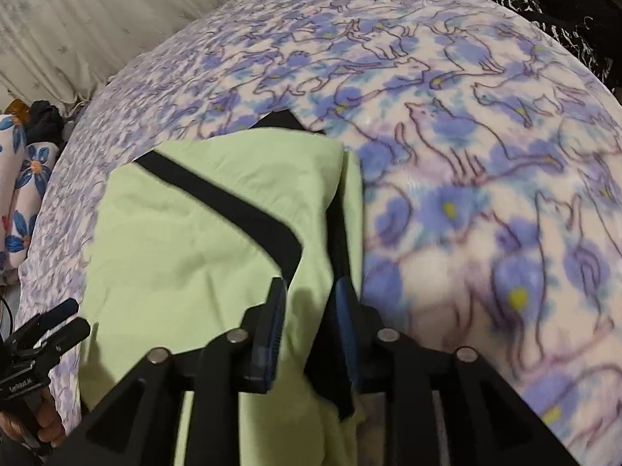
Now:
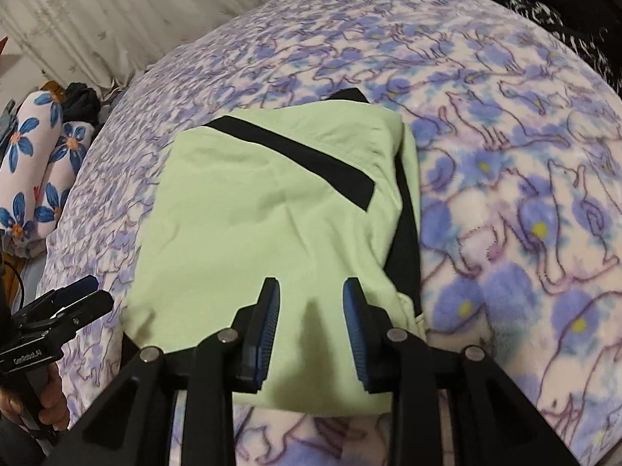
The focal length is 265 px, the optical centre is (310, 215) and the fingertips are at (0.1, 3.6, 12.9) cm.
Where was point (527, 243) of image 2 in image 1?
[500, 319]
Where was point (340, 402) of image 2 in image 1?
out of view
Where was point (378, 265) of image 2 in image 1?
[299, 360]
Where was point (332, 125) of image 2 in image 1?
[257, 164]
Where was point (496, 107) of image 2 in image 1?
[469, 120]
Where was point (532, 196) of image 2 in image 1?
[513, 250]
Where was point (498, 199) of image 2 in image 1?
[466, 259]
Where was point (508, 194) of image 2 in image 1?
[480, 250]
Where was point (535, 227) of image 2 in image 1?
[513, 296]
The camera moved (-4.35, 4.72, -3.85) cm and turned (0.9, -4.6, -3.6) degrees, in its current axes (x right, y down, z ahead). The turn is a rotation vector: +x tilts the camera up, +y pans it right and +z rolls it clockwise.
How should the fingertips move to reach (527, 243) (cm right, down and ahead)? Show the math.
Match in image 1: (500, 319)
Lens distortion: too large to triangulate
Depth ≈ 14.1 cm
Right of the camera ≈ 15.5 cm
Down from the camera ≈ 2.0 cm
From the fingertips = (right, down, depth) - fingertips = (15.5, 2.0, 14.1) - (0.1, 3.6, 12.9) = (15.4, -1.6, 1.2) cm
Is that point where the fingertips would close? no
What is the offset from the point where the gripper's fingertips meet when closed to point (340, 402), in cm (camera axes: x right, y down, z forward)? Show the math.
Match in image 1: out of view, so can't triangulate
Depth ≈ 12.2 cm
Right of the camera ≈ 1.7 cm
Down from the camera ≈ 10.5 cm
From the fingertips = (right, down, depth) - fingertips = (1.7, 10.5, 12.2) - (0.1, 3.6, 12.9) = (1.6, 6.9, -0.7) cm
Is that point where the fingertips would close? no
